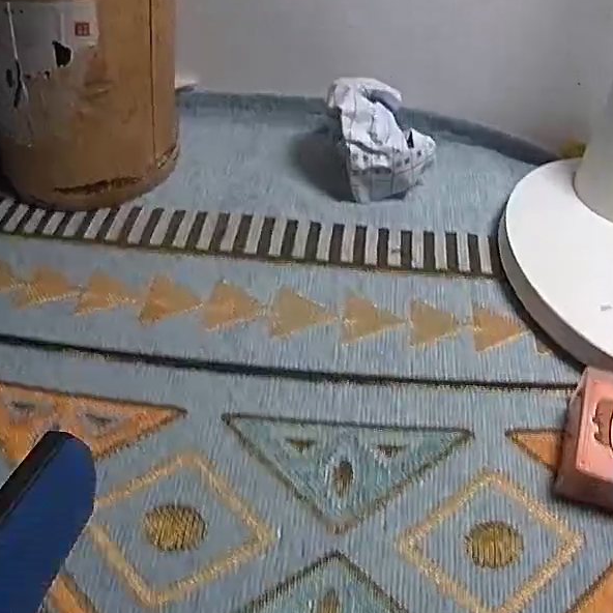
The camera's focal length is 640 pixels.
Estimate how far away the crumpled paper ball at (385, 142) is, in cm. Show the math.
True size: about 6.1 cm
Edges: (367, 78), (401, 196)
Size in the image = sqrt((401 - 367)^2 + (196 - 78)^2) = 123 px
Distance = focal length * true size / size in the image = 640 * 6.1 / 123 = 31.7 cm
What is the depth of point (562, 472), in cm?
19.6
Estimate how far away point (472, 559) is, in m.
0.181
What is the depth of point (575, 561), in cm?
18.2
